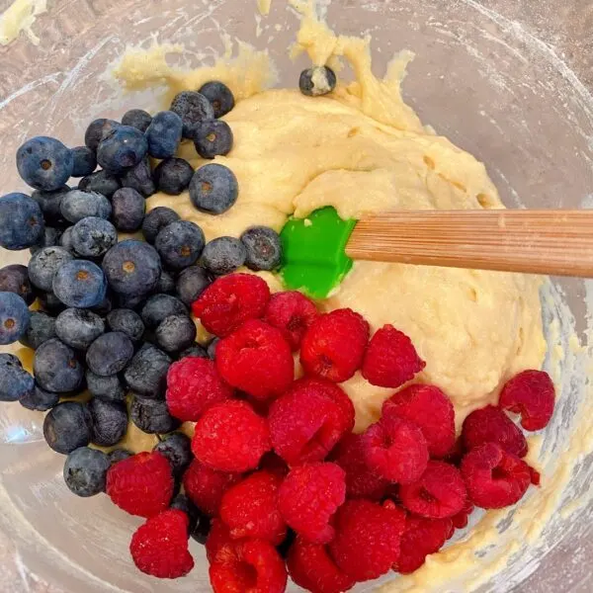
Question: Ignore everything else; how wide is the spatula head?
Answer: ~26 millimeters

Question: Quick check: width of the fresh blueberry @ x=132, y=268?
Answer: ~16 millimeters

Question: What would you say the width of the fresh raspberry @ x=309, y=420 is?
Answer: ~19 millimeters

Question: What's the camera's distance to the fresh blueberry @ x=132, y=268?
Answer: ~288 millimeters

